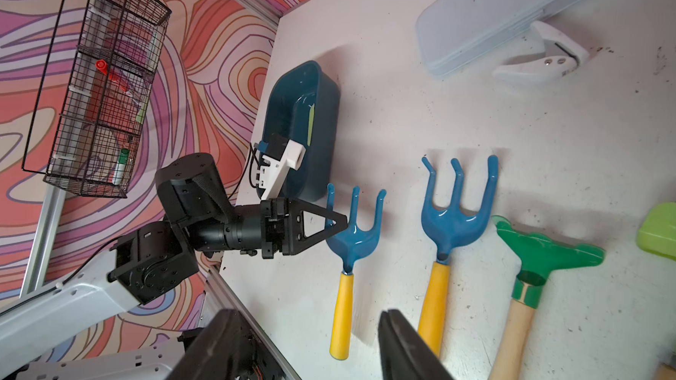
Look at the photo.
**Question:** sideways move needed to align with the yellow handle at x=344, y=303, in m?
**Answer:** 0.038 metres to the right

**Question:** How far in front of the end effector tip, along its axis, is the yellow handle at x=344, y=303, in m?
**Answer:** 0.168 metres

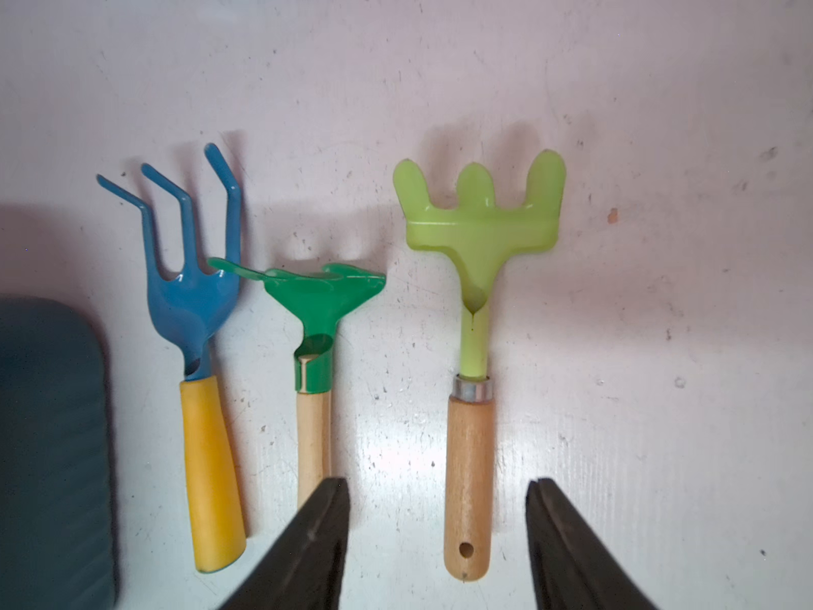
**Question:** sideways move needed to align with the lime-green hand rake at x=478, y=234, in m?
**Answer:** 0.015 metres to the right

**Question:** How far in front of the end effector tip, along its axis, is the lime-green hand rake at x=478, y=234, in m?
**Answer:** 0.096 metres

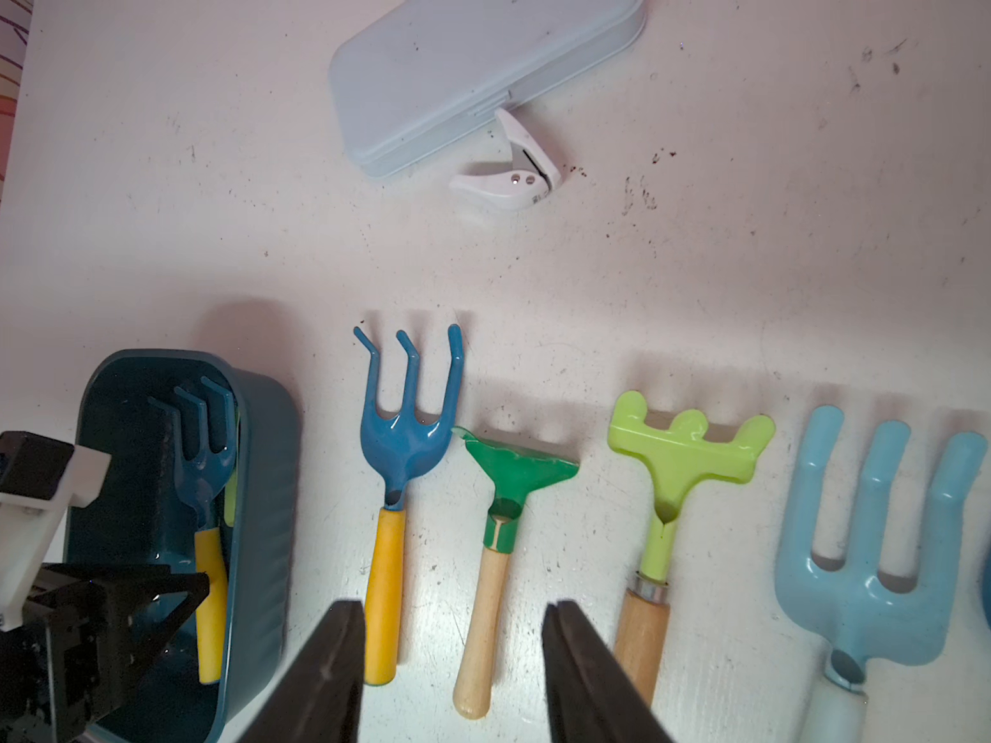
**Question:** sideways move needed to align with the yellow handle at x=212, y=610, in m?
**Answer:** 0.184 metres to the left

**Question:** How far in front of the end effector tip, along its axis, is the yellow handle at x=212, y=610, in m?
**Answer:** 0.147 metres

